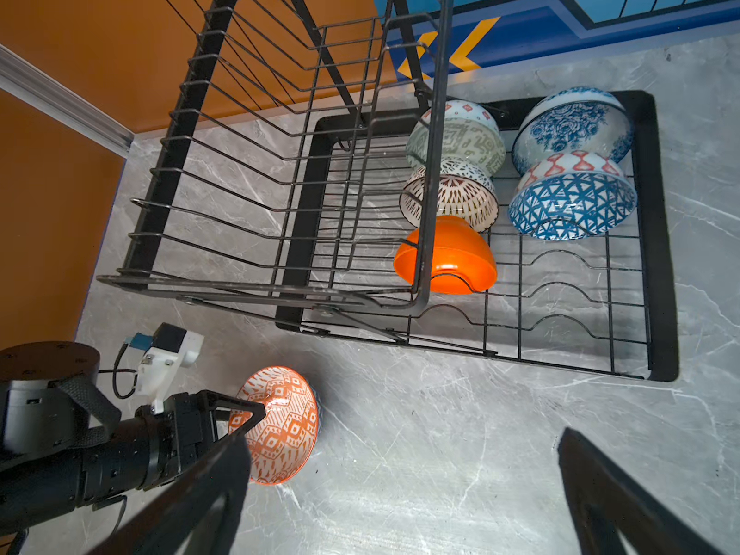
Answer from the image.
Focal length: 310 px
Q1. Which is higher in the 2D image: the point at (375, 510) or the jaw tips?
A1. The jaw tips.

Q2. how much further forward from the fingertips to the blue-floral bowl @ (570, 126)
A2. About 11.5 in.

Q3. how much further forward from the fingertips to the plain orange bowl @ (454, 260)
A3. About 8.6 in.

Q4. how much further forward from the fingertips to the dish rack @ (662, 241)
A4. About 8.3 in.

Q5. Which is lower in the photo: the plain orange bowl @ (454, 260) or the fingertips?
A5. The fingertips.

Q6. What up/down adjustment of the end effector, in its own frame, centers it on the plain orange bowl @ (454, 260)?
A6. Down: 1.7 in.

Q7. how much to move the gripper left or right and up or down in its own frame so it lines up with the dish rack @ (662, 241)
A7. Right: 9.8 in, then down: 0.9 in.

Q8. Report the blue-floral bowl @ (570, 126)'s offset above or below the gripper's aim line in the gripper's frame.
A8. Up: 2.6 in.

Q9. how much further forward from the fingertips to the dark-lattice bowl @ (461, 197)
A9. About 10.6 in.

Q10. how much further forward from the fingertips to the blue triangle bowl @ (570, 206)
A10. About 9.7 in.

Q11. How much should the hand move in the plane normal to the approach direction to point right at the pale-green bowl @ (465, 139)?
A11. Right: 2.8 in, then up: 2.1 in.

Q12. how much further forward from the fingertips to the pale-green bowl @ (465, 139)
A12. About 11.5 in.

